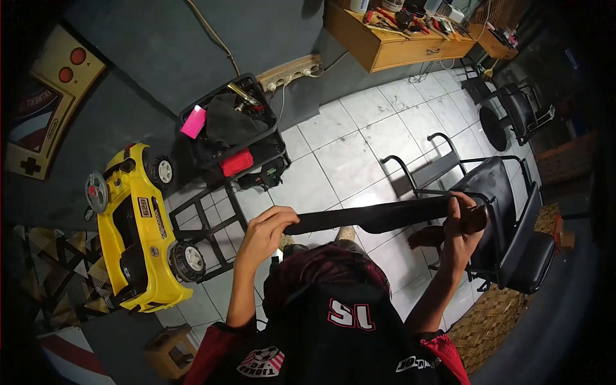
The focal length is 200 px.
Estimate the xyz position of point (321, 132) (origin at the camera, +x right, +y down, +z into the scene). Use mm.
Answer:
(122, -461, 1349)

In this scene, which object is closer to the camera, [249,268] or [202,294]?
[249,268]

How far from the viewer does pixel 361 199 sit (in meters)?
1.25

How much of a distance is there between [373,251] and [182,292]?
117.0cm

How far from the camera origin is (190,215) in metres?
1.29

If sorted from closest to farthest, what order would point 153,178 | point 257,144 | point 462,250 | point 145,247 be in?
point 462,250
point 145,247
point 153,178
point 257,144

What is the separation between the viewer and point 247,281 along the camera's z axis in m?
0.32

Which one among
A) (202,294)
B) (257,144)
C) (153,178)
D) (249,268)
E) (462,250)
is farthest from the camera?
(202,294)

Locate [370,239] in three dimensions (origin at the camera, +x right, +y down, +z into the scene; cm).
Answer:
(44.9, 28.5, 125.8)

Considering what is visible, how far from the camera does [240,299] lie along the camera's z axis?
32.0 cm

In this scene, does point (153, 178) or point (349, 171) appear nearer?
point (153, 178)

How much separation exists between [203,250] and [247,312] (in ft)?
4.03

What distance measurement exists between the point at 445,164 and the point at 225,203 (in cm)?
154.7

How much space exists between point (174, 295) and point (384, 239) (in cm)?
124.9

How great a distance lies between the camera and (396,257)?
4.087 ft

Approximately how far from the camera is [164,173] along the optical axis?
0.67 metres

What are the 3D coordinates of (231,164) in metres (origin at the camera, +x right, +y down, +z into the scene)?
(-0.369, -0.167, 0.946)

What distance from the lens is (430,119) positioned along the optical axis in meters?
1.30

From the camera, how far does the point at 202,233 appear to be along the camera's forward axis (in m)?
1.26

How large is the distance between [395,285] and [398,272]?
0.333 ft

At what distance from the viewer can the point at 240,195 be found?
4.257 ft

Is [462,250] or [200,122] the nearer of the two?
[462,250]

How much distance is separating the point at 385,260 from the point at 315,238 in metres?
0.53
